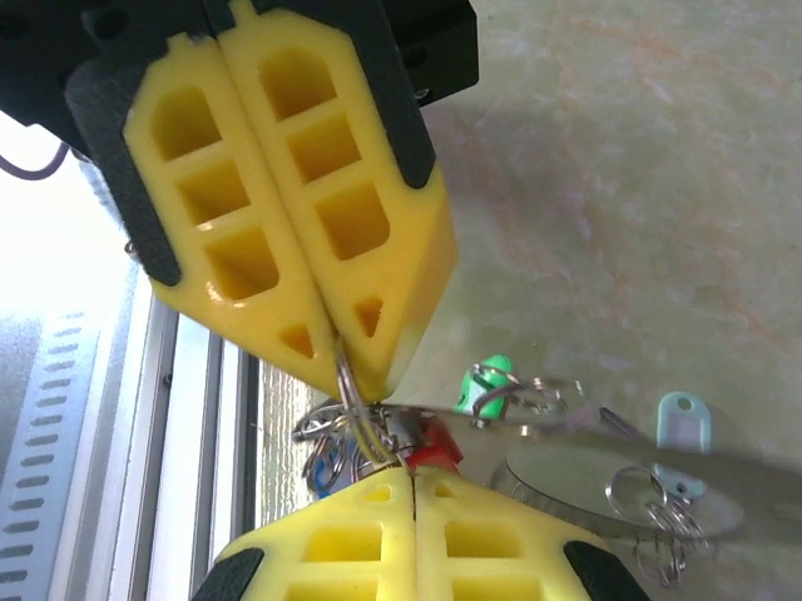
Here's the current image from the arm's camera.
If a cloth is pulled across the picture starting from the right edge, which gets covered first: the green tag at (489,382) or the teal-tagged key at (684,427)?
the teal-tagged key
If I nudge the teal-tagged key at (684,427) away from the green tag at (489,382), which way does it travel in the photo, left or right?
right
